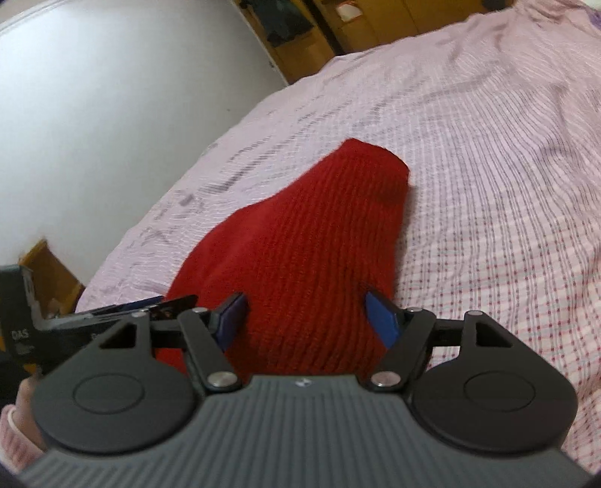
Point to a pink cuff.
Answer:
(15, 424)

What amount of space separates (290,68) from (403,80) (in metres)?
3.131

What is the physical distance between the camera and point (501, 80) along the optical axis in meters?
0.351

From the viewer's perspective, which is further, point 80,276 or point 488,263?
point 80,276

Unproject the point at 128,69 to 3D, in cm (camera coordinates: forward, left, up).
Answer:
(166.5, 144.5, 134.5)

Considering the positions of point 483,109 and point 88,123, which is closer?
point 483,109

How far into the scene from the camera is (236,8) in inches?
104.92

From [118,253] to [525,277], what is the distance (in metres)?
1.100

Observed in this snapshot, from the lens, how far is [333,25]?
253.7cm

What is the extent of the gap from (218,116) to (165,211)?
196.5 cm

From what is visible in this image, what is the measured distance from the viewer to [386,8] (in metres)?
1.865

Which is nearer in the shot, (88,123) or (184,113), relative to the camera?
(88,123)

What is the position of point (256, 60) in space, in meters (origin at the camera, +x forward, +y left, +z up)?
(2.941, 0.588, 2.132)

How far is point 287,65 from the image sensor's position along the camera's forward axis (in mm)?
3128

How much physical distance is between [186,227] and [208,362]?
1.965 feet

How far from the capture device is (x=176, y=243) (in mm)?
570

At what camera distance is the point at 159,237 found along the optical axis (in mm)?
679

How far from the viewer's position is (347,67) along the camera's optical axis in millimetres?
1079
